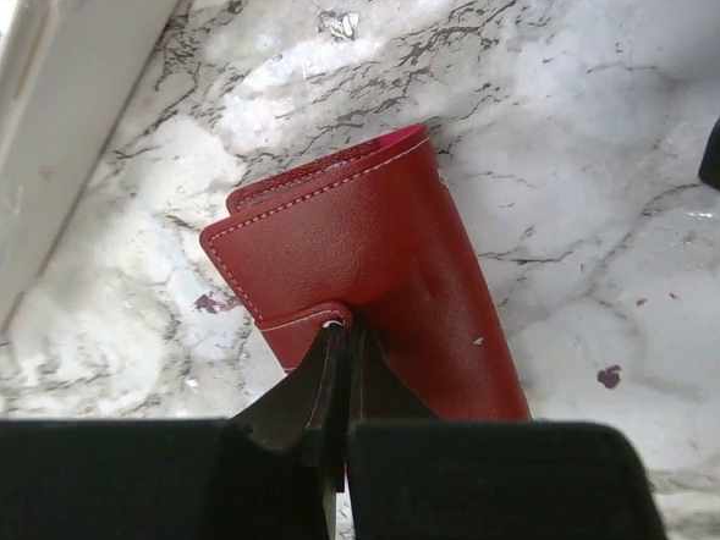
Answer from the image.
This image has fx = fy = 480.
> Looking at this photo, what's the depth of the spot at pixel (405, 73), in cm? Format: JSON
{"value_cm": 12.2}
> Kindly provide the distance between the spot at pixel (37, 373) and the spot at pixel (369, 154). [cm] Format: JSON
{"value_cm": 22.2}
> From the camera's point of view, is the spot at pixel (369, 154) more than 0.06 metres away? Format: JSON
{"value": true}
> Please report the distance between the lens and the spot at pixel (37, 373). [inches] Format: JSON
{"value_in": 9.5}
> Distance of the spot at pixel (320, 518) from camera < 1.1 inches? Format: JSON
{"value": false}
